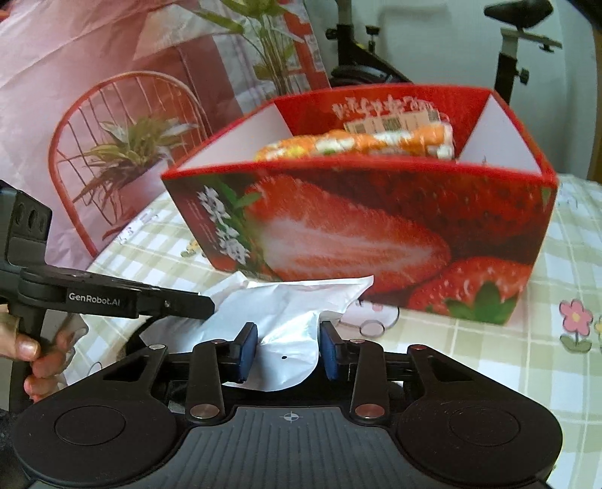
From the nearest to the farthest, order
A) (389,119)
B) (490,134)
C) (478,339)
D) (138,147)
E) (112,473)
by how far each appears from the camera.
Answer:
(112,473) < (478,339) < (490,134) < (389,119) < (138,147)

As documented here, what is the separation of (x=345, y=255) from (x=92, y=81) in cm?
64.0

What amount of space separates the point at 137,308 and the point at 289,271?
136mm

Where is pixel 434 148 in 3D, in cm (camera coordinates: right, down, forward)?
(11.6, -9.2, 18.8)

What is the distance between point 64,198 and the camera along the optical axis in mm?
457

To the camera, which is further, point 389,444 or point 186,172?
point 186,172

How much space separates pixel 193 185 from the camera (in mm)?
225

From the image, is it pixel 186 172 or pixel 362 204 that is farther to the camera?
pixel 186 172

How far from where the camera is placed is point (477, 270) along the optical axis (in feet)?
0.486

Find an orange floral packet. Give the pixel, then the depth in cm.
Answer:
(358, 145), 21.6 cm

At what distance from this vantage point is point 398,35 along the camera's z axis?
82.8cm

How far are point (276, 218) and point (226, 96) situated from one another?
0.634 meters

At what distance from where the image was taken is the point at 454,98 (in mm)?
244

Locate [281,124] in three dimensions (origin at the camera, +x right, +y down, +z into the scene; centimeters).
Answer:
(-1.0, -20.3, 37.5)

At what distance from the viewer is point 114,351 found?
0.907 ft

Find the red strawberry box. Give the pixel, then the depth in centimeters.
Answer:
[376, 233], 17.1 centimeters

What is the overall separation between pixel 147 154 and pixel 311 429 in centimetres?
68.6

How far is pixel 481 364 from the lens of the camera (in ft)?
0.517

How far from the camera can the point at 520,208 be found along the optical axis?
106 millimetres
